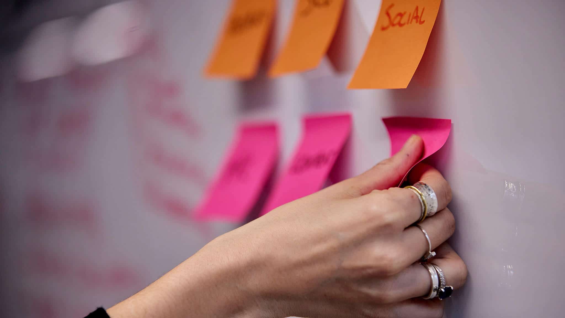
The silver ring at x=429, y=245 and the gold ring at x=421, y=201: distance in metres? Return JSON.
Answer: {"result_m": 0.024}
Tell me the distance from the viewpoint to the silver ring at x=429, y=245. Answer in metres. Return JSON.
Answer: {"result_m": 0.301}
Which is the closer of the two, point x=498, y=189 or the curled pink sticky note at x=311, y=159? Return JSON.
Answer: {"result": "point x=498, y=189"}
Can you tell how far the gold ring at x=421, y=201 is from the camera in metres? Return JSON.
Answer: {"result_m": 0.300}
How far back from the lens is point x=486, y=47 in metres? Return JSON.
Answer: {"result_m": 0.300}
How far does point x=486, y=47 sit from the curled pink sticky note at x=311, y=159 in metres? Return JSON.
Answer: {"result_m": 0.145}
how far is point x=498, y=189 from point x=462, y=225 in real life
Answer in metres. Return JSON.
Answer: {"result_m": 0.031}
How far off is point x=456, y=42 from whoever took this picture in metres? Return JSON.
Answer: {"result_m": 0.312}
